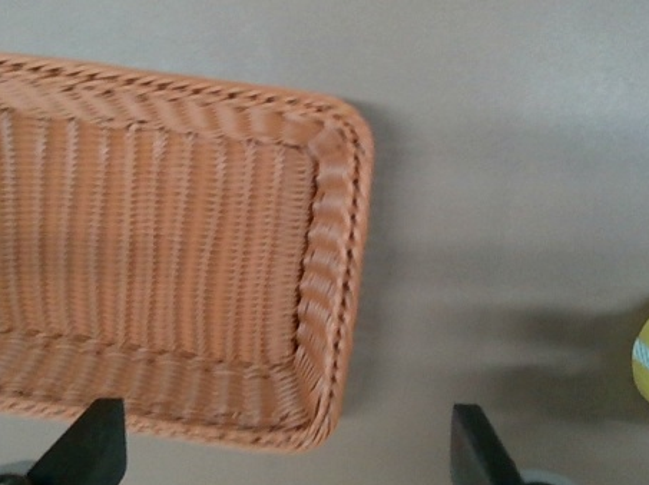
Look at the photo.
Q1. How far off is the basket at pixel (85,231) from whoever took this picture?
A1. 41.7 centimeters.

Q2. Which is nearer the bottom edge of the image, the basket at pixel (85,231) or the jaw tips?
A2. The jaw tips.

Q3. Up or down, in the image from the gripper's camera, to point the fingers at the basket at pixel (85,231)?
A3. Up.

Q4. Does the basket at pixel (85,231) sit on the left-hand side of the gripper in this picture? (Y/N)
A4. Y.

